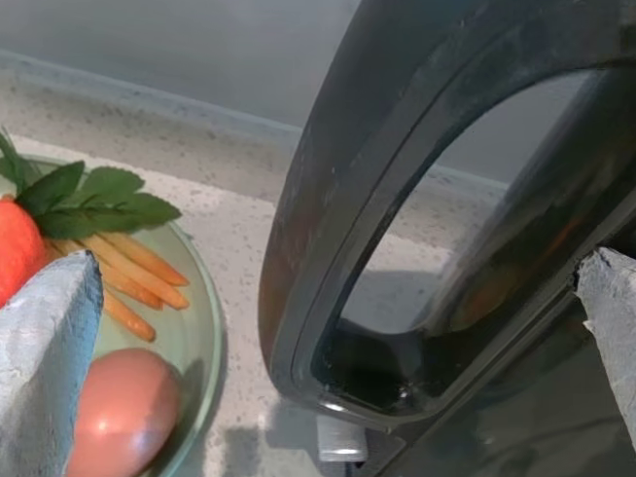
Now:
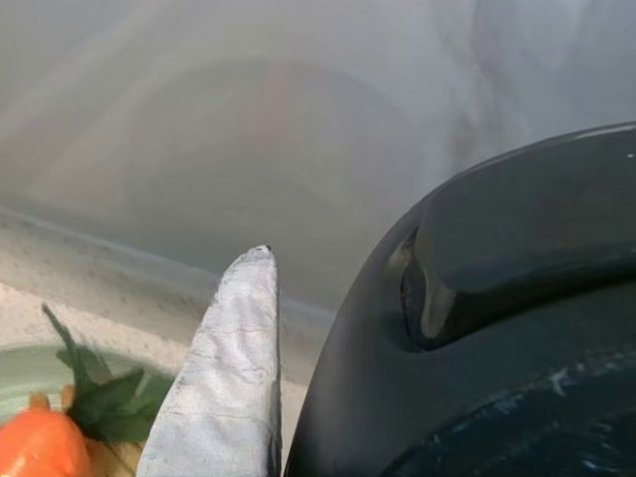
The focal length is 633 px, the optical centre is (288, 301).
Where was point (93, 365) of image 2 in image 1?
[28, 171]
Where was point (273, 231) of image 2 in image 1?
[194, 27]
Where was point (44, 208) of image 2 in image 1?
out of view
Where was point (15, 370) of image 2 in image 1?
out of view
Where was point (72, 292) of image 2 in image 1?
out of view
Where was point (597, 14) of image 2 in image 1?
out of view
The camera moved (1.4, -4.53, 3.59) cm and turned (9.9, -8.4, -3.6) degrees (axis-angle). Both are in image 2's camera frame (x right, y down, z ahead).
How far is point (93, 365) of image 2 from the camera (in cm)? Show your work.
In image 1: (28, 171)
Lens distortion: small
Corrected for the turn = (28, 171) rotated by (-9.9, 8.4, 3.6) degrees = (140, 273)
Disparity in y = 273 - 365 = -92 px
Pixels from centre = 273 - 301 = -28 px
Depth = (focal length * move down - pixels from centre * move ahead) / disparity = (633 * (-4.53) - (-28) * 3.59) / (-92) = (-2867.49 - (-100.52)) / (-92) = -2766.97 / (-92) = 30.1 cm
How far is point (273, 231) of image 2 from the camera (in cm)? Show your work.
In image 1: (194, 27)
Lens distortion: small
Corrected for the turn = (194, 27) rotated by (-9.9, 8.4, 3.6) degrees = (303, 149)
Disparity in y = 149 - 231 = -82 px
Pixels from centre = 149 - 301 = -152 px
Depth = (focal length * move down - pixels from centre * move ahead) / disparity = (633 * (-4.53) - (-152) * 3.59) / (-82) = (-2867.49 - (-545.68)) / (-82) = -2321.81 / (-82) = 28.3 cm
